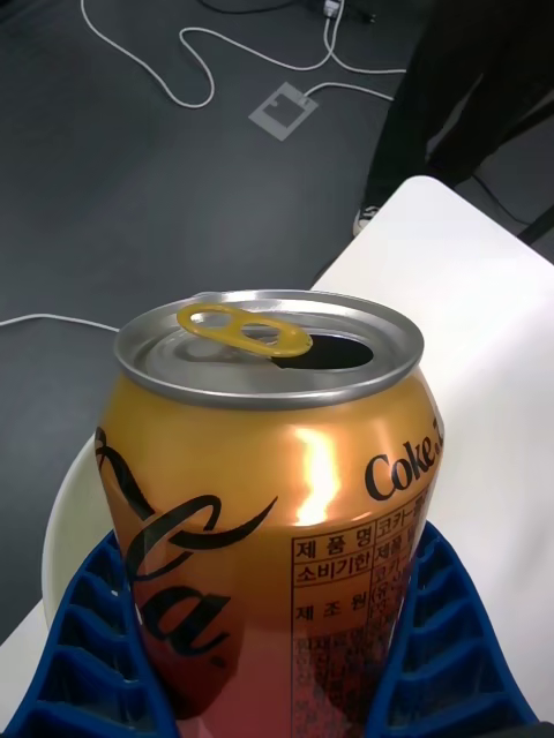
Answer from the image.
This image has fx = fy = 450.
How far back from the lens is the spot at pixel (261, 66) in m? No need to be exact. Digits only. 1.7
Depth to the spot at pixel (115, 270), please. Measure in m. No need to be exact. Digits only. 1.4
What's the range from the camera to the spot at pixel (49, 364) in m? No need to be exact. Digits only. 1.2
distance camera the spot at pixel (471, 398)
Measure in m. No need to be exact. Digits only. 0.6
